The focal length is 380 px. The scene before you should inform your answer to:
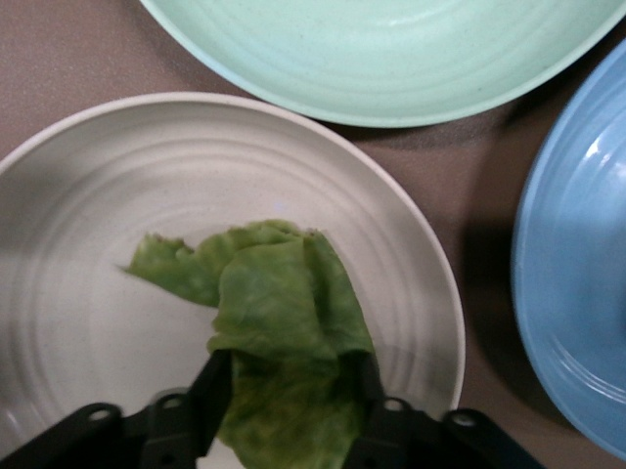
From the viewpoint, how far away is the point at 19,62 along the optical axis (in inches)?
5.70

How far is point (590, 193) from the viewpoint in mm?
152

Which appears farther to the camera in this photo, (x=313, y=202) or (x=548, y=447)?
(x=548, y=447)

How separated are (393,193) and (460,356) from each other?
6.7cm

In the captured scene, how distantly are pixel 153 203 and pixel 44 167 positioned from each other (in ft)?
0.123

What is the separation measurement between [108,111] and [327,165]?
0.246 feet

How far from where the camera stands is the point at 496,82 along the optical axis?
0.129 meters

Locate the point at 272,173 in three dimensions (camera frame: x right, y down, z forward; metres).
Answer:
(-0.017, -0.025, 0.145)

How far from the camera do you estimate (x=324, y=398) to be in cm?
13.8

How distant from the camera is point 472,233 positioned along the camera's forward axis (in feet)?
0.523

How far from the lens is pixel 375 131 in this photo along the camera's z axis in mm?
152

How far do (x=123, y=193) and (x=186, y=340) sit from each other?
6.6 cm

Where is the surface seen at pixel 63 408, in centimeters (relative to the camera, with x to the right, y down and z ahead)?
(-10.9, 7.3, 16.2)

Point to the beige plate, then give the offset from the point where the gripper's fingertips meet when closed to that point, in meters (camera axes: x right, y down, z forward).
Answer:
[79,254], offset (-0.086, -0.056, -0.012)

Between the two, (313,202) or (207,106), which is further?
(313,202)

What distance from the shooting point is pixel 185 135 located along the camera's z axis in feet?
0.452

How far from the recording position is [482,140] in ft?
0.499

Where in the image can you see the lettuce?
(275, 333)

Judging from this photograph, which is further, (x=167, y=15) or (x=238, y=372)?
(x=238, y=372)
